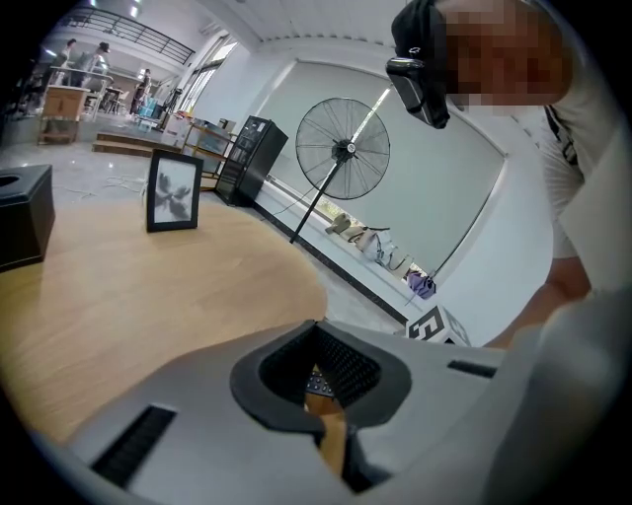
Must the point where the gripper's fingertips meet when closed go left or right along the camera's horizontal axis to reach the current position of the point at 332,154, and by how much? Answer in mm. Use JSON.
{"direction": "right", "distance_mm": 120}

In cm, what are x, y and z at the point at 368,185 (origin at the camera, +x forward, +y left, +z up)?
(110.8, -42.4, 48.3)

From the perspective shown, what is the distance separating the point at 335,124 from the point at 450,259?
1.823m

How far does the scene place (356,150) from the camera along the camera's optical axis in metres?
1.035

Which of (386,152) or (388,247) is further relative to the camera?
(388,247)

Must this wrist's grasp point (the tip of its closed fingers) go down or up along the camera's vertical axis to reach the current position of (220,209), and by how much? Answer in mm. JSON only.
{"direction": "up", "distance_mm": 169}

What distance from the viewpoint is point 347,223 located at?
1593 millimetres

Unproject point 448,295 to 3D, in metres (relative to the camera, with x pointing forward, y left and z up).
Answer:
(1.364, -1.564, -0.582)

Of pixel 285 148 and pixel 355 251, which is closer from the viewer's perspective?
pixel 355 251

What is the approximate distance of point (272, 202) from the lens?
1.865 m

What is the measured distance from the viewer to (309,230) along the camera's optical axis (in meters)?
1.735

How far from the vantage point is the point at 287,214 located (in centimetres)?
181.8

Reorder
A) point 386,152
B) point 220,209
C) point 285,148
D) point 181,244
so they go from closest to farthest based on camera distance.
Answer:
point 181,244 < point 220,209 < point 386,152 < point 285,148

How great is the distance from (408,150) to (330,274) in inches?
67.84

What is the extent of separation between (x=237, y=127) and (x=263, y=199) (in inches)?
57.21

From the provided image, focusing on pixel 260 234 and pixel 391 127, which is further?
pixel 391 127

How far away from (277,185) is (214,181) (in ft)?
2.809

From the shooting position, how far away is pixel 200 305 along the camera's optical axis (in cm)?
16.3

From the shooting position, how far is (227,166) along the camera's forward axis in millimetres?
1511

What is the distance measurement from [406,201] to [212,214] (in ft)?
5.886

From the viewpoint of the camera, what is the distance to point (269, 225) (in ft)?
5.976

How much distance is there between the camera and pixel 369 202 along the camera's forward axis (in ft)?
5.404

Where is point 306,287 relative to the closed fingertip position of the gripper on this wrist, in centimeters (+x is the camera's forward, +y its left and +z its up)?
(23.3, 3.0, -4.4)

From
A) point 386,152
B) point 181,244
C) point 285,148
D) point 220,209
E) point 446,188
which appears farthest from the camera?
point 285,148

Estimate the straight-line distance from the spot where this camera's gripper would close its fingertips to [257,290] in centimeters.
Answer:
18.0

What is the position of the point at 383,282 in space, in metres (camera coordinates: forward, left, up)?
(1.550, -0.755, -0.407)

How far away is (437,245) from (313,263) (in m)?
1.466
